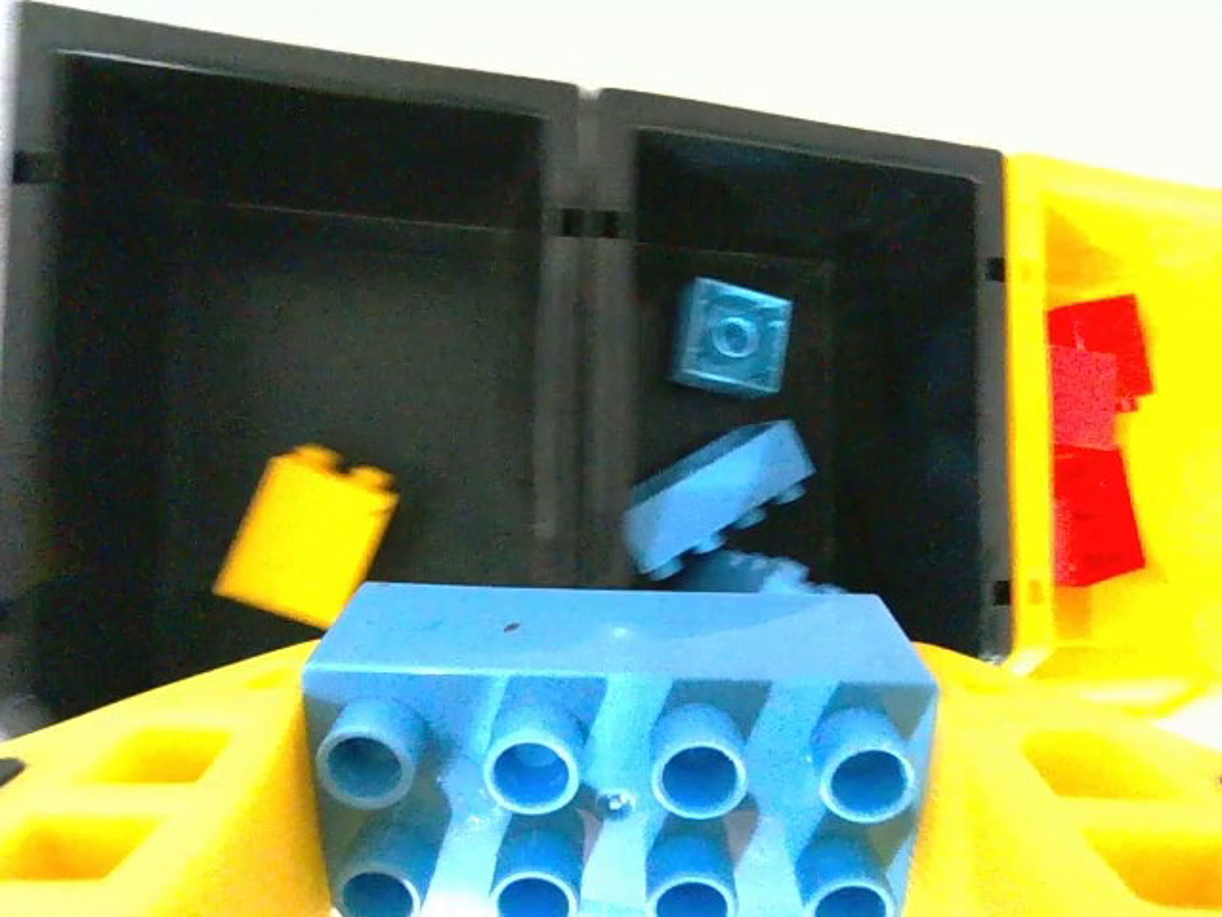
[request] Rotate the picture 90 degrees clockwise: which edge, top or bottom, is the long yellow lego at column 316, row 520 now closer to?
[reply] top
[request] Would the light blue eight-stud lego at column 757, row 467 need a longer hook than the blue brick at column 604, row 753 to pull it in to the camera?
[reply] yes
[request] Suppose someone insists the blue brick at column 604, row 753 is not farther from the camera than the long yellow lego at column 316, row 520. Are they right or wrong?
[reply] right
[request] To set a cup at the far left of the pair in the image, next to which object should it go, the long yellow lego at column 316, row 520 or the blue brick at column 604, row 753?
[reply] the long yellow lego
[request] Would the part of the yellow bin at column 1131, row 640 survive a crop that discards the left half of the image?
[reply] yes
